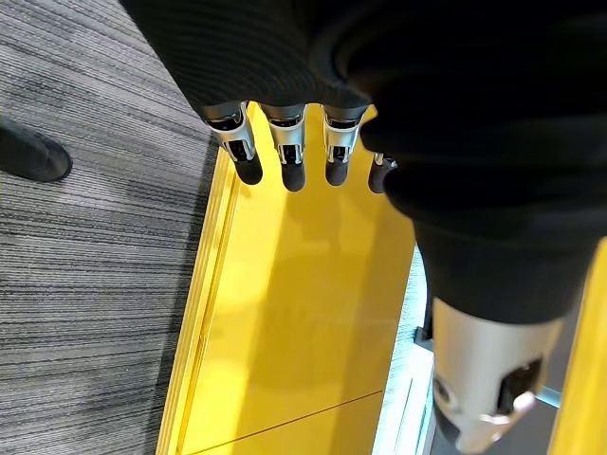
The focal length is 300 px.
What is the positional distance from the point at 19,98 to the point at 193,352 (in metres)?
0.428

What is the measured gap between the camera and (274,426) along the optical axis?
18.20 inches

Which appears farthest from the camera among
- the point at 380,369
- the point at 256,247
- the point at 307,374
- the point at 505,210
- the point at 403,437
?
the point at 403,437

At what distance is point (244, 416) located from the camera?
423 millimetres

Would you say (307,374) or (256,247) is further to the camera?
(307,374)

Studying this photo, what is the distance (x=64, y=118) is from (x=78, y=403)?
43.7 centimetres

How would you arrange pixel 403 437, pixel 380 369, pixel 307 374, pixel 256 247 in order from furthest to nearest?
pixel 403 437 → pixel 380 369 → pixel 307 374 → pixel 256 247

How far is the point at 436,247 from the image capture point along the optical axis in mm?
61

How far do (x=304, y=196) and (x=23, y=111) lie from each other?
0.412 metres

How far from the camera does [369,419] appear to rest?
62.7 centimetres

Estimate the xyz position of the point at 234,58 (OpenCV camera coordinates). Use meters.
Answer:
(-0.018, -0.044, 0.071)

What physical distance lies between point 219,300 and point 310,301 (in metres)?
0.161

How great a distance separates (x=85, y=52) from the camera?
17.76 inches

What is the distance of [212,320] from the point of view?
0.373 meters

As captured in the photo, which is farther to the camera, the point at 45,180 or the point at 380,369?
the point at 380,369

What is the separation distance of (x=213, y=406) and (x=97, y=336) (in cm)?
24.1

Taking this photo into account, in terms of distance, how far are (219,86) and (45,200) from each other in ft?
1.651

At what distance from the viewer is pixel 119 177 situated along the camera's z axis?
48.8cm

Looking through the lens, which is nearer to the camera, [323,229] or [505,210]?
[505,210]

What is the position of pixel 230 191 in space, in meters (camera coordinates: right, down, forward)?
(-0.100, -0.068, 0.373)

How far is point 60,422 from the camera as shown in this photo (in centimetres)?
45.4

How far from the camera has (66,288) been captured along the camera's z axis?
0.450 metres

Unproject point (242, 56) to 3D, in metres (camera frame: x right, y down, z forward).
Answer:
(-0.016, -0.044, 0.070)
